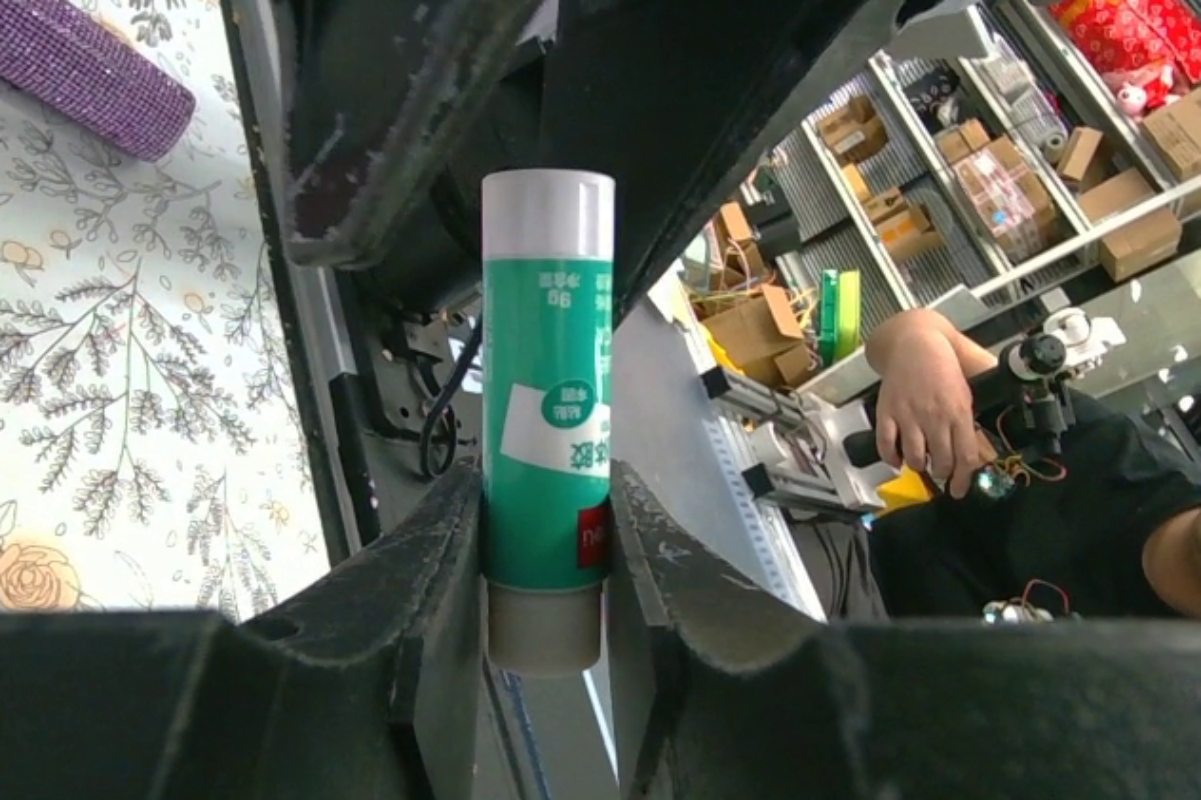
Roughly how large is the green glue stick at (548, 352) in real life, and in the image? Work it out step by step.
Actual size ≈ 7.3 cm
Edges: (548, 170), (548, 675)
Apparent size = 675 − 170 = 505 px
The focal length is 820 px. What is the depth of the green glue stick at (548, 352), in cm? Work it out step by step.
Distance = focal length × actual size ÷ apparent size = 820 × 7.3 ÷ 505 = 11.9 cm
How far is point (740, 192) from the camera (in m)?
3.883
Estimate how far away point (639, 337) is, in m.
0.760
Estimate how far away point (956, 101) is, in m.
3.839
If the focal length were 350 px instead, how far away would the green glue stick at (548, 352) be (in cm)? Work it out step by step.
Distance = focal length × actual size ÷ apparent size = 350 × 7.3 ÷ 505 = 5.1 cm
